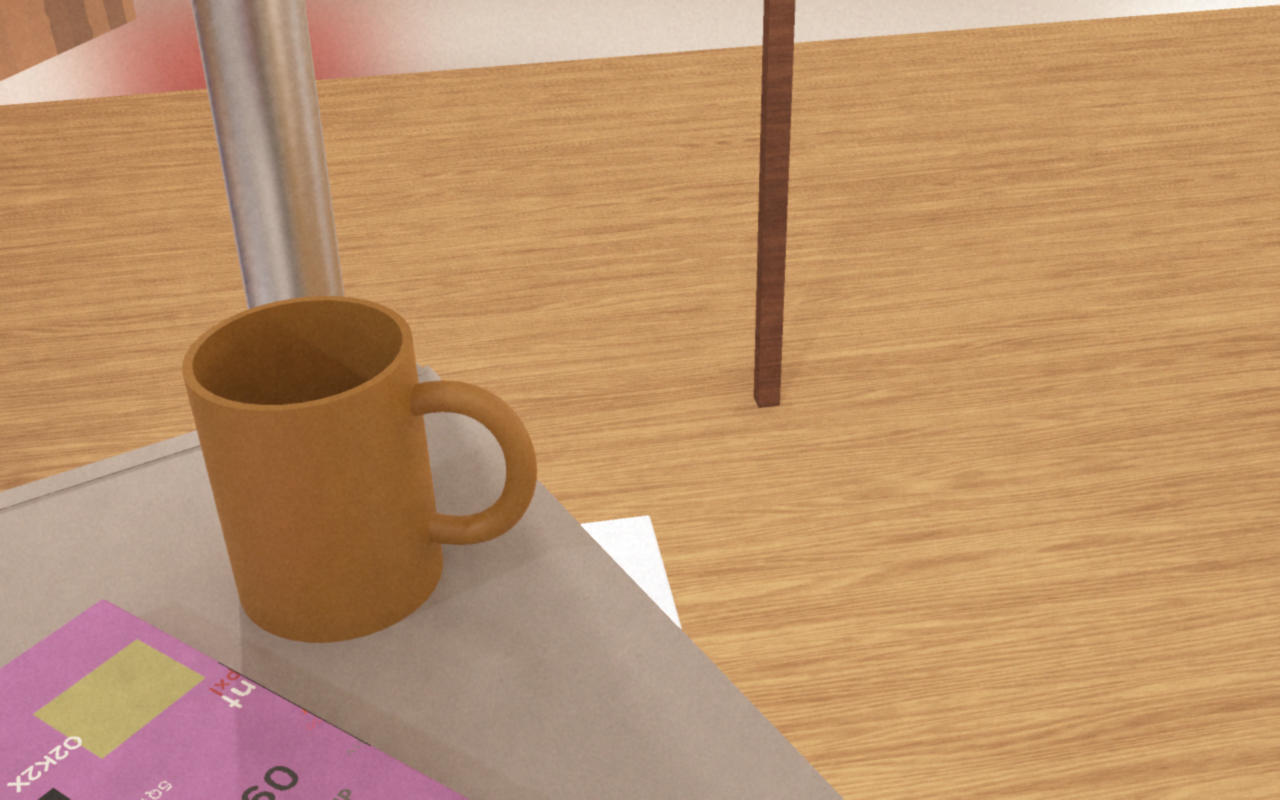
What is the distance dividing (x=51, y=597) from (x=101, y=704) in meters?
0.077

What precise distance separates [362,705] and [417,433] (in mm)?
85

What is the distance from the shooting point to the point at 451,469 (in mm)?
497

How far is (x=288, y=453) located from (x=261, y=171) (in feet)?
0.980

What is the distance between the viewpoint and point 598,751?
37.7 cm

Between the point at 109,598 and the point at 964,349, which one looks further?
the point at 964,349

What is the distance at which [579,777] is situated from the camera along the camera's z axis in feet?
1.210

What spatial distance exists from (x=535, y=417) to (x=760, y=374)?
534mm

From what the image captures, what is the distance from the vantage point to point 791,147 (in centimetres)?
440.3

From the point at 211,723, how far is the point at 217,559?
0.308 ft

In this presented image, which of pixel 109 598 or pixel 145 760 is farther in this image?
pixel 109 598

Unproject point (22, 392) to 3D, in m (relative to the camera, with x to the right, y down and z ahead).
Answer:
(-1.520, -0.018, 3.195)

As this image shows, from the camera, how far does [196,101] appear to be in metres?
4.945

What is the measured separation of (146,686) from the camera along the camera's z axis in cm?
38.6

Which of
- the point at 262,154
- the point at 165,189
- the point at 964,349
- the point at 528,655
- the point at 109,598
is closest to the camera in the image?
the point at 528,655

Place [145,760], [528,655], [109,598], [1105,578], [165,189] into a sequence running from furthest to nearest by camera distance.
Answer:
[165,189], [1105,578], [109,598], [528,655], [145,760]

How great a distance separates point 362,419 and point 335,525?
1.44 inches

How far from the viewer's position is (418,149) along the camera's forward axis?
14.682ft

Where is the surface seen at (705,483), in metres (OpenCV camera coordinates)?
(0.142, 0.180, 2.806)

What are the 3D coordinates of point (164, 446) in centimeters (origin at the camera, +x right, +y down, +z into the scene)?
(-18.8, 1.8, 51.5)

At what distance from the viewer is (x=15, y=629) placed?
427 millimetres

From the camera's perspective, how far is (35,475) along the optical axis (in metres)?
2.896
